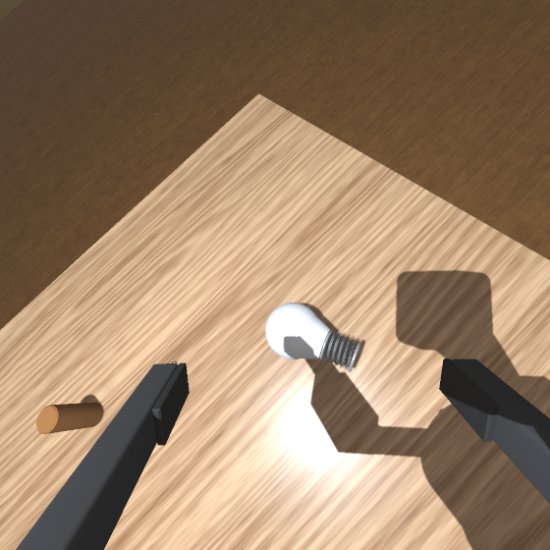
Question: is point (382,404) more distant from the lens than point (33,432)
Answer yes or no.
Answer: No.

Question: Kindly provide the distance between the cylinder at (69,416) and point (33,432).
Answer: About 9.6 cm.

Question: Find how much deeper point (356,55) is than the bulb at (307,337) in this image.
Answer: About 121.3 cm.

Question: distance camera the cylinder at (69,416)
Answer: About 26.0 cm.

Question: Need to know the nearer one: point (243,468) or point (308,2).
Answer: Point (243,468).

Question: Is the gap between the camera and point (226,512) smaller than 40 cm? Answer yes or no.
Answer: Yes.

